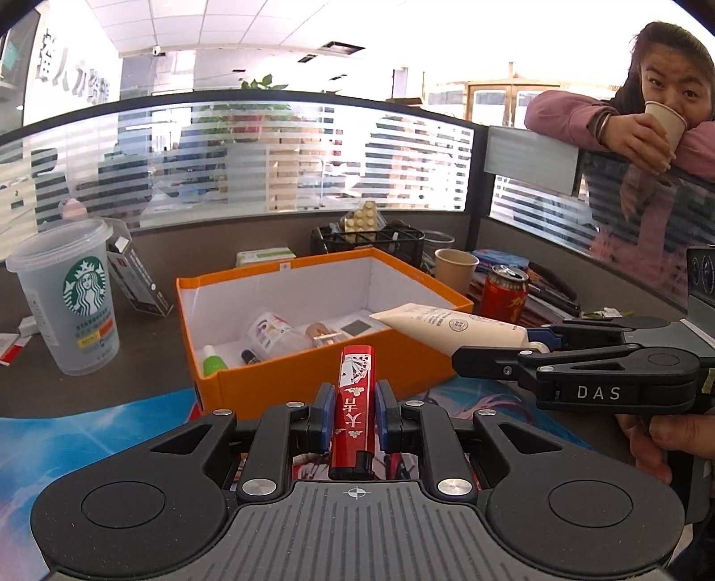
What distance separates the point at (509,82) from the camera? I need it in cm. 356.0 cm
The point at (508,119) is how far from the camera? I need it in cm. 380.3 cm
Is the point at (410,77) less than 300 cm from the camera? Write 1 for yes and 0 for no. 0
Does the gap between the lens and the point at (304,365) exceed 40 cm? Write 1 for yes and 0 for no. 0
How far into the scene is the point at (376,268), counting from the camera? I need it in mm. 504 mm
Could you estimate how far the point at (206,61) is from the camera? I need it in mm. 3505 mm
